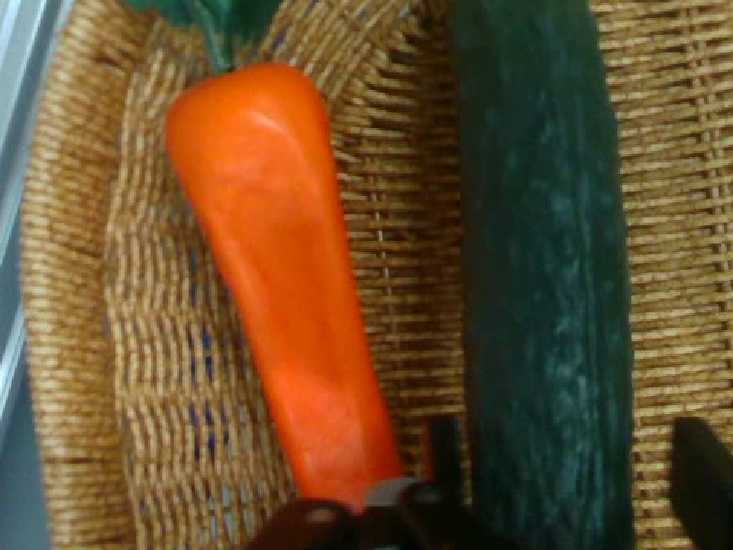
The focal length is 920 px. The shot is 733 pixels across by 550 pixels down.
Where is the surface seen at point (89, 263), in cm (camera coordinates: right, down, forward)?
(-7.0, -0.3, 23.9)

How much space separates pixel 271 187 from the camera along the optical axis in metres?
0.22

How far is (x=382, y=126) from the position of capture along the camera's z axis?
272 millimetres

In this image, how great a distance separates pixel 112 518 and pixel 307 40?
0.454ft

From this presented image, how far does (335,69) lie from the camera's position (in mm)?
270

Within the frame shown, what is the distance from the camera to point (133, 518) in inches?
9.28

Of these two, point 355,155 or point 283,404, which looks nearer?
point 283,404

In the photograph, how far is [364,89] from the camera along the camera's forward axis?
0.27m

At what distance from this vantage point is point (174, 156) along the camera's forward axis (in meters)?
0.22

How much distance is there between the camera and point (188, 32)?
0.798 feet

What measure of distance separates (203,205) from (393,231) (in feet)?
0.22

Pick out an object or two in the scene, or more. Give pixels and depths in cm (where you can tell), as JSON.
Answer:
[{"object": "cucumber", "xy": [545, 281]}, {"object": "orange carrot", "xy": [281, 281], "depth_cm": 22.2}, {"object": "basket", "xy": [732, 174], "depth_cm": 24.9}]

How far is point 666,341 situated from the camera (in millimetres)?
252

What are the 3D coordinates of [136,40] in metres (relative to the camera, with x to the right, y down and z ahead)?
(-0.059, -0.061, 0.245)

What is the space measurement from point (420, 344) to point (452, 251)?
2.9 centimetres

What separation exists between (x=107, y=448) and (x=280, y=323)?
0.05m
